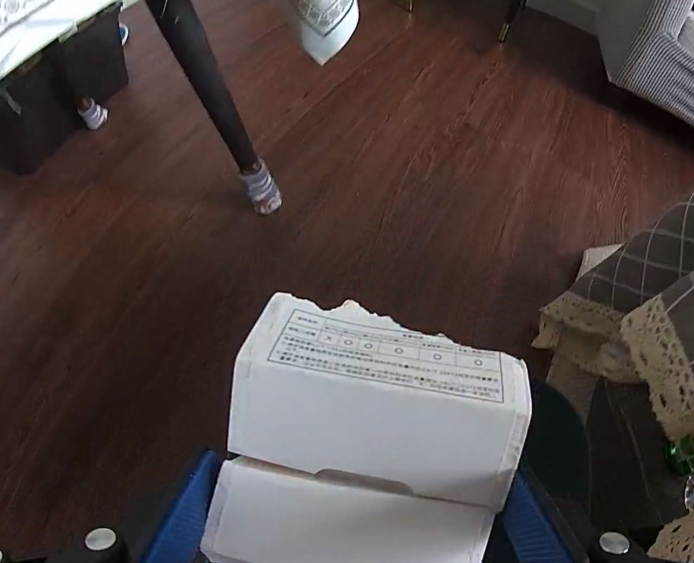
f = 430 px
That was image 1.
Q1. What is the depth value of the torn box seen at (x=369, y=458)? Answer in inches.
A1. approximately 4.0 in

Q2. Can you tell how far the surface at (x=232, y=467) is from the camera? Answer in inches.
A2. approximately 4.1 in

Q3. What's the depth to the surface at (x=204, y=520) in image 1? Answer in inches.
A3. approximately 3.7 in

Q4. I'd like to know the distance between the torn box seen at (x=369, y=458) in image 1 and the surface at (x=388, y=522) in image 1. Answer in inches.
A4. approximately 0.7 in

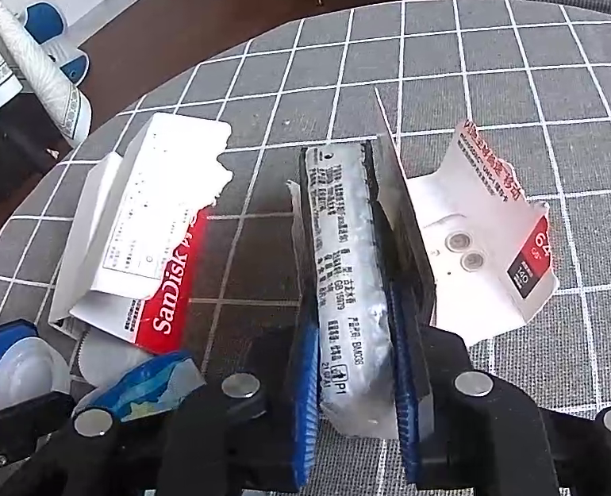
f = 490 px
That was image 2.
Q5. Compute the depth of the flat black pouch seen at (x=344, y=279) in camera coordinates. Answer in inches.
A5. approximately 4.5 in

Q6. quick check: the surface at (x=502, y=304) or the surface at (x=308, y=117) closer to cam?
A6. the surface at (x=502, y=304)

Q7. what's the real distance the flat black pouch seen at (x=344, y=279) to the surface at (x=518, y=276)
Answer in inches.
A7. approximately 2.7 in

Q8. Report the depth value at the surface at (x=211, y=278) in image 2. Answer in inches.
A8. approximately 7.6 in

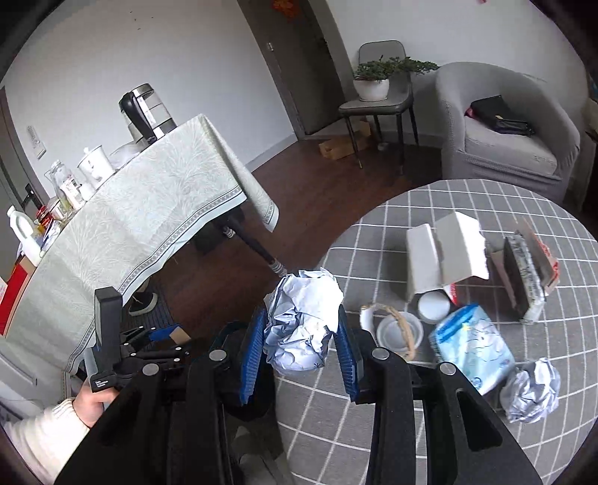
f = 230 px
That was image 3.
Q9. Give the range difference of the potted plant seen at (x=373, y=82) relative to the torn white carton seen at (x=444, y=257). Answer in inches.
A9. approximately 32.3 in

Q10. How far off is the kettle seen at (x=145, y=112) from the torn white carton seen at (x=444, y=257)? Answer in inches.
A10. approximately 31.0 in

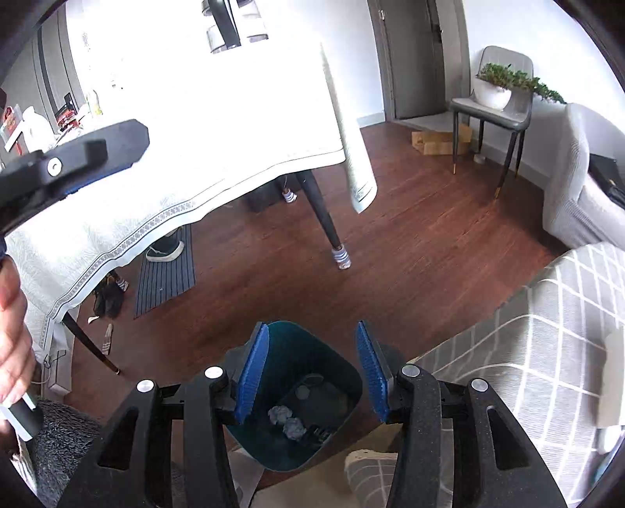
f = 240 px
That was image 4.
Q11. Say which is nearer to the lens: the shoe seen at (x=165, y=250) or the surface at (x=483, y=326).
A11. the surface at (x=483, y=326)

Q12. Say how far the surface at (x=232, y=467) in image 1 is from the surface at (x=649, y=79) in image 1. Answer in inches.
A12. approximately 45.0 in

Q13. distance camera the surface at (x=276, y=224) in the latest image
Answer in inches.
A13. approximately 43.5 in

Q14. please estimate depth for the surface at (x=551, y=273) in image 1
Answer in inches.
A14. approximately 25.4 in

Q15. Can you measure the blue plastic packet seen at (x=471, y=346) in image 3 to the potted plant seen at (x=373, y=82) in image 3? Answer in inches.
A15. approximately 54.3 in

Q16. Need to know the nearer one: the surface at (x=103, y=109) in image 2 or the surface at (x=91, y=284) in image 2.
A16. the surface at (x=91, y=284) in image 2

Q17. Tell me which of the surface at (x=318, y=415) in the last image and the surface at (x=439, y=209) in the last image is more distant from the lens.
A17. the surface at (x=439, y=209) in the last image

